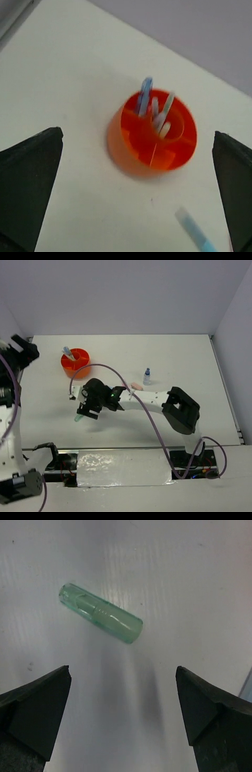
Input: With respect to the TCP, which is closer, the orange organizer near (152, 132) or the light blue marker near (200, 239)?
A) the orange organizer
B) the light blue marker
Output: A)
